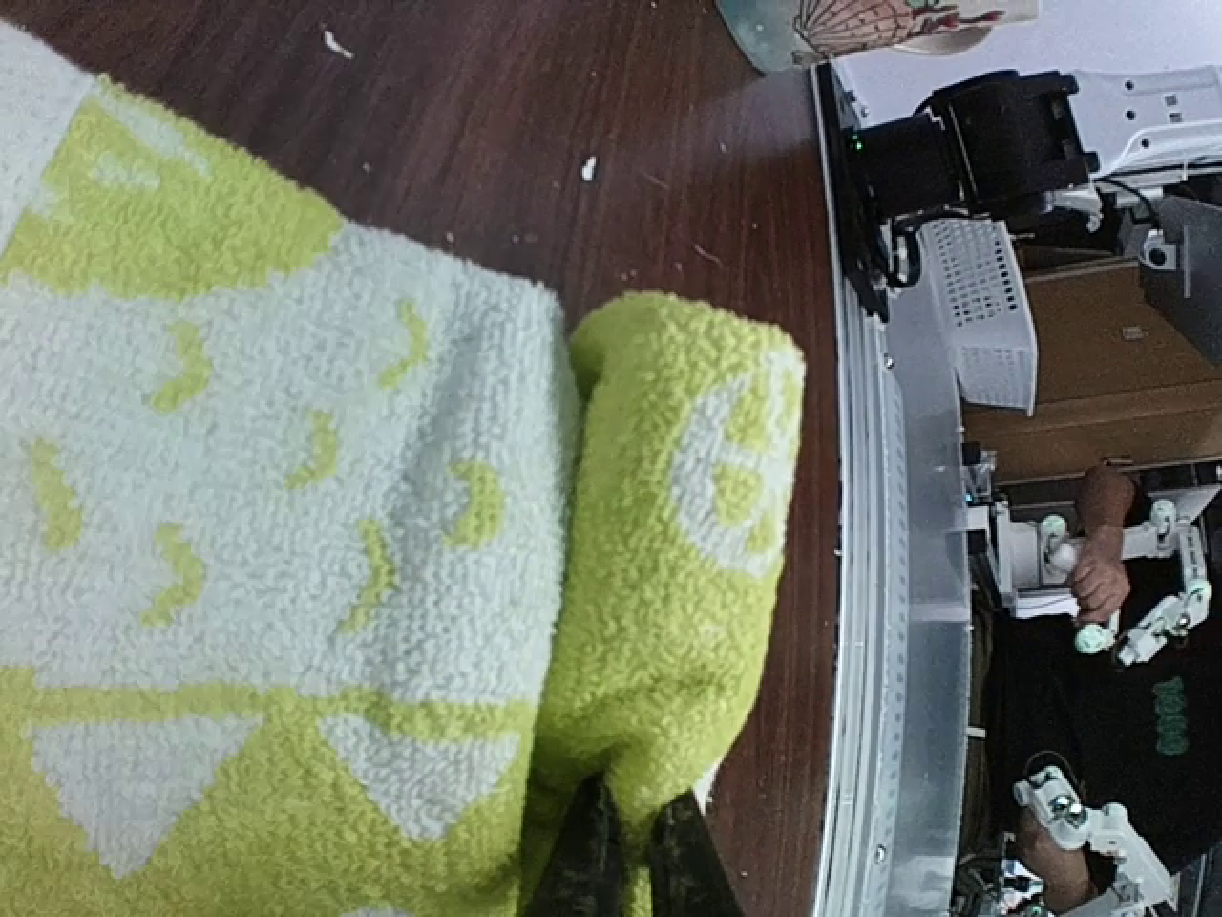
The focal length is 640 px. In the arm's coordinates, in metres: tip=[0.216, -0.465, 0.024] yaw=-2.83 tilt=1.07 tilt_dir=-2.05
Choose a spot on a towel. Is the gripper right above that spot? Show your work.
Towel: pixel (316, 554)
Where the gripper would land: (539, 789)
Error right in the picture ≈ -0.053 m
Error up in the picture ≈ 0.036 m
Picture right, in the arm's axes = (cos(yaw), sin(yaw)) = (cos(-2.83), sin(-2.83)) = (-0.952, -0.307)
Picture up, in the arm's axes = (-sin(yaw), cos(yaw)) = (0.307, -0.952)
Move = error right × picture right + error up × picture up = -0.053 × (-0.952, -0.307) + 0.036 × (0.307, -0.952) = (0.062, -0.018) m
Goal = tip + move = (0.216, -0.465) + (0.062, -0.018) = (0.278, -0.483) m
Distance to move = √(0.062² + (-0.018)²) = 0.065 m
Lined up (within 0.02 m)? 0.065 ≥ 0.02, so no
